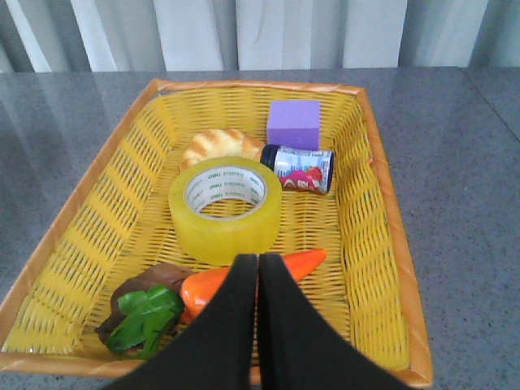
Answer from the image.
If the wrist camera were aimed at the carrot, which way should it pan to aim at the croissant, right or left? Answer in JSON. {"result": "left"}
To shift the view from the croissant toward the carrot, should the camera pan right or left? Answer in JSON. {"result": "right"}
Reading the photo as a north-up map, which of the carrot or the purple block near (294, 124) would you reach first when walking in from its southern edge? Answer in JSON. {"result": "the carrot"}
